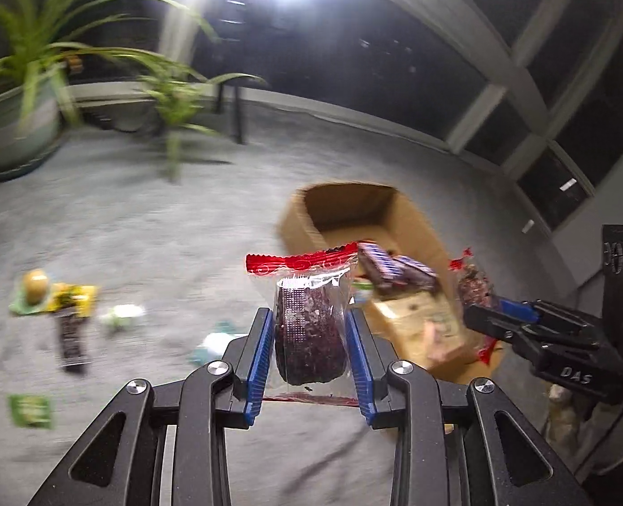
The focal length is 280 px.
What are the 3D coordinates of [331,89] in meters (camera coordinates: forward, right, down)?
(0.535, 0.045, -0.361)

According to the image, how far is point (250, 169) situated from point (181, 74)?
0.516ft

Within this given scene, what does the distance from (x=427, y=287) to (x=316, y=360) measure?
0.232m

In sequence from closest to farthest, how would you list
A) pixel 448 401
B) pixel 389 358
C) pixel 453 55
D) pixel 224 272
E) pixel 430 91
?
pixel 448 401 < pixel 389 358 < pixel 224 272 < pixel 453 55 < pixel 430 91

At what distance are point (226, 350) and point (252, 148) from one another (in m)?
0.348

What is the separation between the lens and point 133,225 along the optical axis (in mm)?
229

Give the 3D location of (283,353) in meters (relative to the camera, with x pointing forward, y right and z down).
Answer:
(0.102, -0.011, 0.039)

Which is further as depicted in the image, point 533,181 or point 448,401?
point 533,181

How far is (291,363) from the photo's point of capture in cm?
10.1

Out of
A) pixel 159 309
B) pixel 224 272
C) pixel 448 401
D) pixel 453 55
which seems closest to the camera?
pixel 448 401

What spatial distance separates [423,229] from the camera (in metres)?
0.330

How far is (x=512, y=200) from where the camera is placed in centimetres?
96.5

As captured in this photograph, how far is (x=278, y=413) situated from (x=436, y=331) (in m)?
0.173

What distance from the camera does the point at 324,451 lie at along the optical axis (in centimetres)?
18.2

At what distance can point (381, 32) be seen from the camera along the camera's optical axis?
43.1cm

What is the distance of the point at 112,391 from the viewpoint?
144 mm

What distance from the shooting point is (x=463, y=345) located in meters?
0.259

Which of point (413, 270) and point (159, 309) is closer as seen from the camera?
point (159, 309)

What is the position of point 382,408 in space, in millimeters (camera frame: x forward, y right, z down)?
(66, 20, 44)

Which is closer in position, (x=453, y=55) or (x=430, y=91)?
(x=453, y=55)

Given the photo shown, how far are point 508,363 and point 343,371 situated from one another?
0.406 m

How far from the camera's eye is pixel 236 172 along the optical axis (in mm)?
332

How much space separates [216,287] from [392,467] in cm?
23.4
